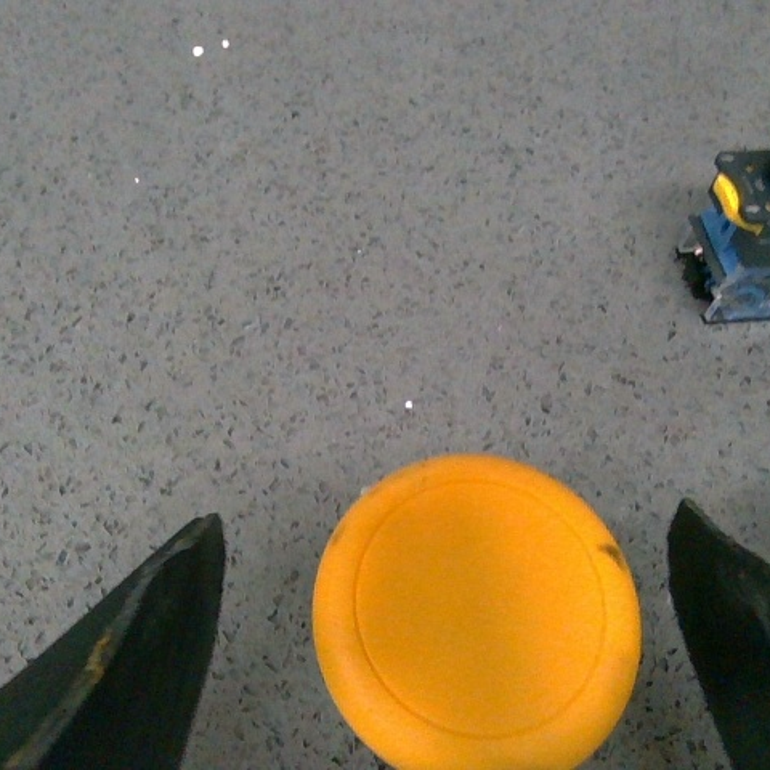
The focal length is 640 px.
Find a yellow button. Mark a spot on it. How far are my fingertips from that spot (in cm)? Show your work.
Where the fingertips would meet: at (432, 529), depth ≈ 10.2 cm
Yellow button: at (477, 607), depth ≈ 7.4 cm
Ahead = object depth - fingertip depth = 7.4 - 10.2 = -2.8 cm
Right of the fingertips ≈ 0.3 cm
Down from the fingertips ≈ 0.3 cm
Total distance = √(ahead² + right² + down²) = √((-2.8)² + 0.3² + 0.3²) = 2.8 cm
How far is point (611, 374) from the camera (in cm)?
17.4
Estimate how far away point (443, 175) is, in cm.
21.6
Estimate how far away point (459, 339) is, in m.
0.18
